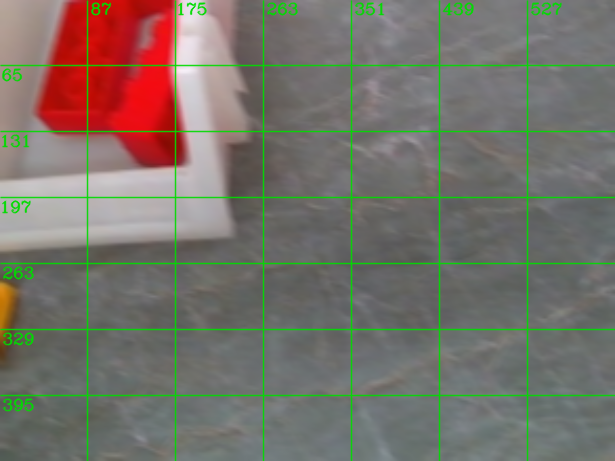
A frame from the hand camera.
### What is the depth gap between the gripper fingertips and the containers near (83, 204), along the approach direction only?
around 6.9 inches

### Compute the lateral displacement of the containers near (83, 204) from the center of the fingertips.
left 2.8 inches

